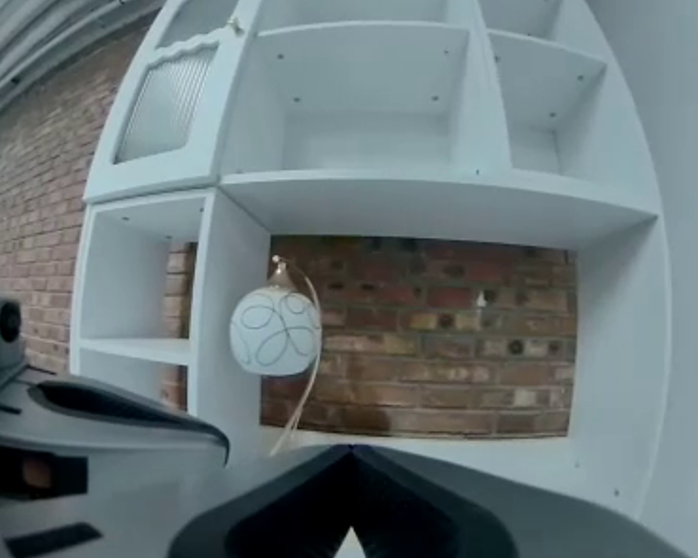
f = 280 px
- Camera distance of the spot at x=593, y=210? Answer in a sentence.
- The spot at x=593, y=210 sits 35.9 cm from the camera.
- Need depth of the spot at x=513, y=269 from the camera. Answer in a sentence.
- From the lens, the spot at x=513, y=269 is about 62.1 cm away.
- How far does the camera sit from the spot at x=587, y=453? Answer in a sentence.
- The camera sees the spot at x=587, y=453 at a depth of 40.9 cm.
